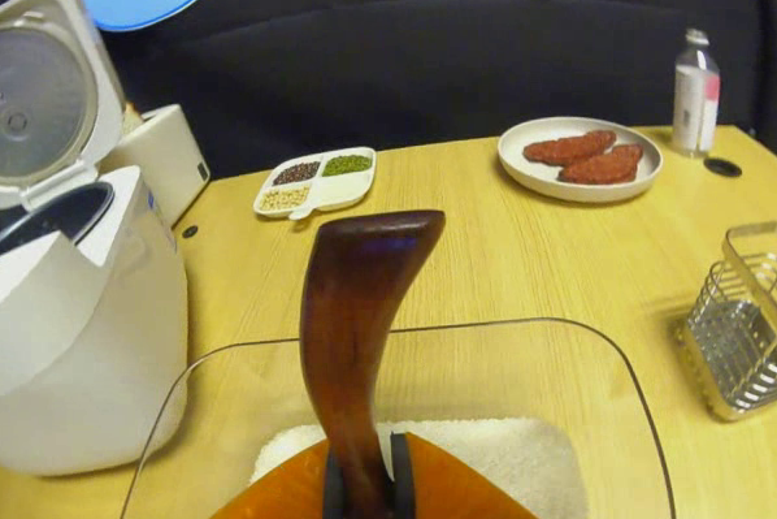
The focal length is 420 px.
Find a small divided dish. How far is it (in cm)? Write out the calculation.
Position in the image: (326, 178)
Opposite edges: (254, 199), (374, 169)
Size in the image = √((374 − 254)² + (199 − 169)²) = 124 px
Real size ≈ 17.1 cm
Depth = focal length × real size ÷ size in the image = 420 × 17.1 ÷ 124 = 57.9 cm
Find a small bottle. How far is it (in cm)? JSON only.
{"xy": [690, 68], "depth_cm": 33.9}
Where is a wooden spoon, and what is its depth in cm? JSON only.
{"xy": [338, 347], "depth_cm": 8.6}
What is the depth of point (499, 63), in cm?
57.8
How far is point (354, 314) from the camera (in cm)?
8.3
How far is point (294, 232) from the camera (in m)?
0.484
